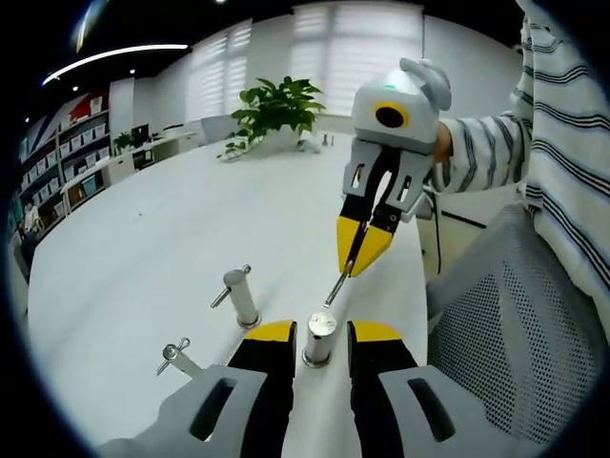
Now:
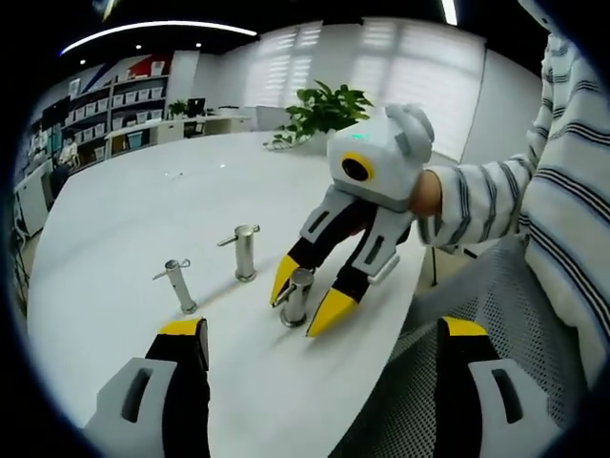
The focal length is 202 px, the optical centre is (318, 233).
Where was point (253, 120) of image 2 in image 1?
[200, 134]
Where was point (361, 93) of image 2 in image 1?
[307, 81]
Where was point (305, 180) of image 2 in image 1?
[272, 186]
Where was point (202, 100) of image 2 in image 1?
[145, 127]
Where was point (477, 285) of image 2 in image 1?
[489, 260]
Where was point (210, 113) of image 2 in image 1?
[155, 137]
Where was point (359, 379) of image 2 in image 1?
hidden
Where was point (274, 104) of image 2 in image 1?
[216, 113]
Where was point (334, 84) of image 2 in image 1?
[275, 79]
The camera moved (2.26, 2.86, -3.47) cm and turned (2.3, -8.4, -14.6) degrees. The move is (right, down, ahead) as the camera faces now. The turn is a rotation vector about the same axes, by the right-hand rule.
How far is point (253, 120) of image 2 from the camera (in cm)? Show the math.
Match in image 1: (200, 134)
Lens distortion: too large to triangulate
Estimated depth: about 297.8 cm
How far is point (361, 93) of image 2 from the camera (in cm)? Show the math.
Match in image 1: (307, 81)
Lens distortion: too large to triangulate
Estimated depth: about 71.3 cm
